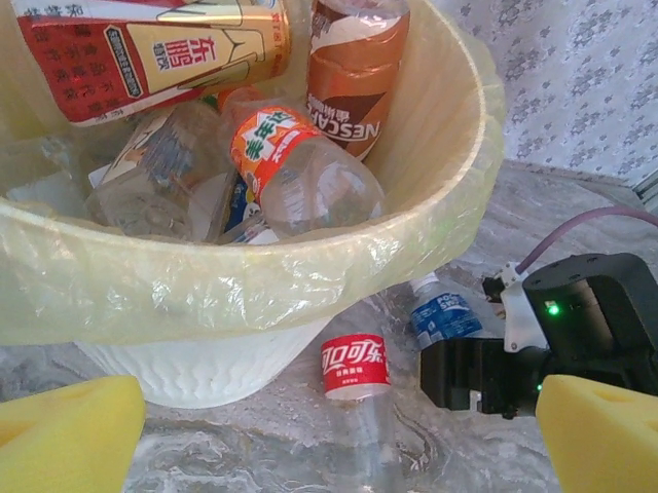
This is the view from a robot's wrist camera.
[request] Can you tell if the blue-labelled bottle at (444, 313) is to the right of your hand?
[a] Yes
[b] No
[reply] [a] Yes
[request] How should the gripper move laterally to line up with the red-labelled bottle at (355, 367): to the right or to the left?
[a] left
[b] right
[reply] [b] right
